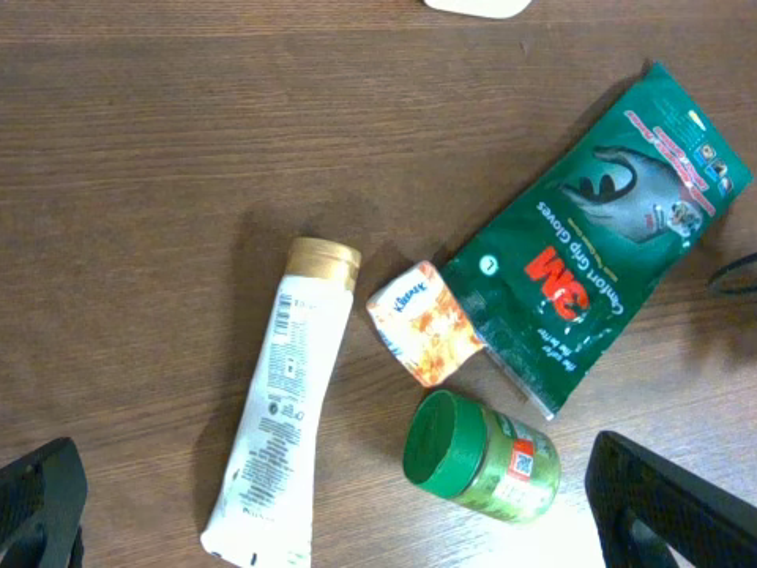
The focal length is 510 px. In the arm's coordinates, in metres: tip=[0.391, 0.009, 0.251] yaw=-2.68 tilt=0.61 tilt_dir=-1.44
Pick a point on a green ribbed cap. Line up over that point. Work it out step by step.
Green ribbed cap: at (443, 450)
Going straight down, the gripper lands at: (248, 379)
Error right in the picture ≈ 0.116 m
Error up in the picture ≈ -0.041 m
Picture right, in the arm's axes = (cos(yaw), sin(yaw)) = (cos(-2.68), sin(-2.68)) = (-0.895, -0.445)
Picture up, in the arm's axes = (-sin(yaw), cos(yaw)) = (0.445, -0.895)
Move = error right * picture right + error up * picture up = 0.116 * (-0.895, -0.445) + (-0.041) * (0.445, -0.895) = (-0.122, -0.015) m
New position = tip + move = (0.391, 0.009) + (-0.122, -0.015) = (0.269, -0.006) m
Length of the move = sqrt((-0.122)^2 + (-0.015)^2) = 0.123 m
Lined up already (within 0.02 m)? 0.123 >= 0.02, so no
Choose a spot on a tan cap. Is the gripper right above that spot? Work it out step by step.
Tan cap: at (322, 259)
Going straight down, the gripper lands at: (248, 379)
Error right in the picture ≈ 0.041 m
Error up in the picture ≈ 0.077 m
Picture right, in the arm's axes = (cos(yaw), sin(yaw)) = (cos(-2.68), sin(-2.68)) = (-0.895, -0.445)
Picture up, in the arm's axes = (-sin(yaw), cos(yaw)) = (0.445, -0.895)
Move = error right * picture right + error up * picture up = 0.041 * (-0.895, -0.445) + 0.077 * (0.445, -0.895) = (-0.002, -0.087) m
New position = tip + move = (0.391, 0.009) + (-0.002, -0.087) = (0.389, -0.078) m
Length of the move = sqrt((-0.002)^2 + (-0.087)^2) = 0.087 m
Lined up (within 0.02 m)? 0.087 >= 0.02, so no
